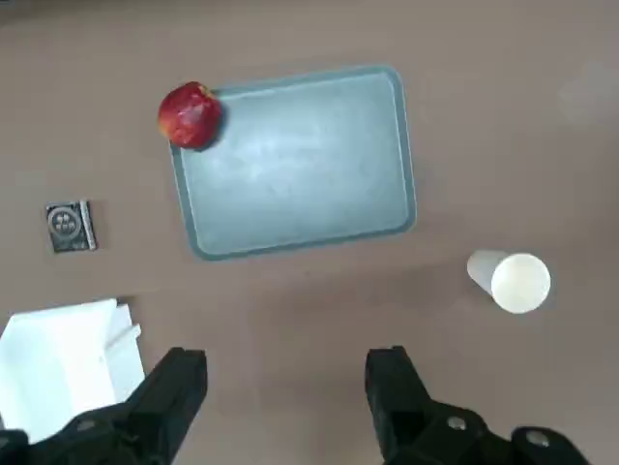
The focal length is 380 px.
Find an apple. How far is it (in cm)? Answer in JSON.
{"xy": [191, 115], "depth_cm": 51.2}
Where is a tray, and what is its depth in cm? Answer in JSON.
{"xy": [301, 160], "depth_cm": 56.3}
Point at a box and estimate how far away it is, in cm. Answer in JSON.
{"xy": [63, 368], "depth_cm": 59.6}
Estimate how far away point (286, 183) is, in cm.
56.7
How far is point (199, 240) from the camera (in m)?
0.577
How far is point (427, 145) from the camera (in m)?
0.564
